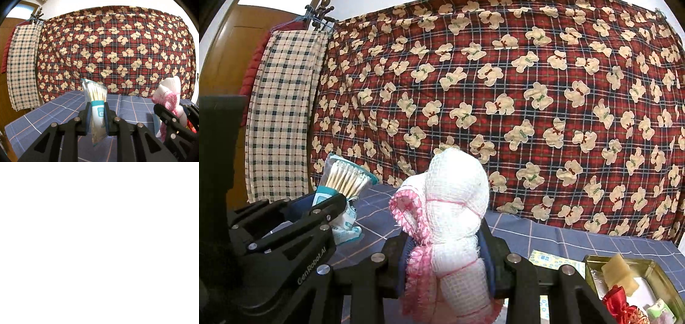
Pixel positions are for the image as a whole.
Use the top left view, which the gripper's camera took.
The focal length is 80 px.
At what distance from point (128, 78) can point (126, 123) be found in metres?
0.437

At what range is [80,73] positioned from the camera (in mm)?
537

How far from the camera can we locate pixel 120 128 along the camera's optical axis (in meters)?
0.063

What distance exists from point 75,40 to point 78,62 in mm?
172

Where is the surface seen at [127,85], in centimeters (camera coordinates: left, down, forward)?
(-19.9, 0.5, 48.0)

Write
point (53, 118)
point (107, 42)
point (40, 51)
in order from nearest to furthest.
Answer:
point (53, 118)
point (107, 42)
point (40, 51)

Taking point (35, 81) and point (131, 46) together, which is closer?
point (131, 46)

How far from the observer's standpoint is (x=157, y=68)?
392mm

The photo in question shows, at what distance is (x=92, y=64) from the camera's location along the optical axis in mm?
495

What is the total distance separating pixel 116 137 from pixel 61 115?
226mm

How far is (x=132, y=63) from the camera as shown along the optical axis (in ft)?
1.401

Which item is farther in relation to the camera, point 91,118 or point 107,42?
point 107,42

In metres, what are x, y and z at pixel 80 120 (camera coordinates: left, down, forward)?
(0.019, 0.038, 0.076)

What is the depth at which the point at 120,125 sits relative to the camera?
6.7 cm

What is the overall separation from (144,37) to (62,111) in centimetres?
64.8

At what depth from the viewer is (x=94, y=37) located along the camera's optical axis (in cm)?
45.3

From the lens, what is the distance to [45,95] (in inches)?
26.64
